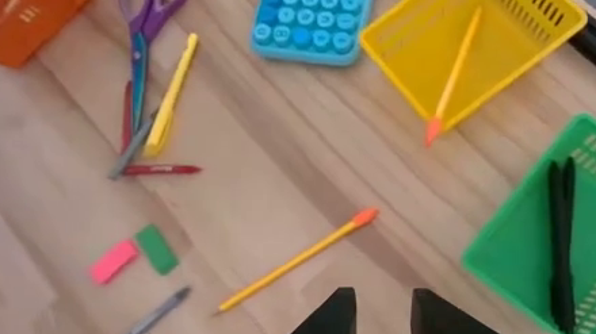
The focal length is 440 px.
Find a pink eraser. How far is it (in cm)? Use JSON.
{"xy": [122, 253], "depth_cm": 42.9}
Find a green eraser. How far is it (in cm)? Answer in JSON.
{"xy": [152, 242], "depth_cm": 42.9}
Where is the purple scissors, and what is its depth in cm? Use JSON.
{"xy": [161, 6], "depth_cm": 46.5}
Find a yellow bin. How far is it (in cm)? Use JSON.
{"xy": [531, 16], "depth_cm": 39.1}
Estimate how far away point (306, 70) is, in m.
0.435
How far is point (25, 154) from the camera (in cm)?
46.5
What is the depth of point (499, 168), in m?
0.396
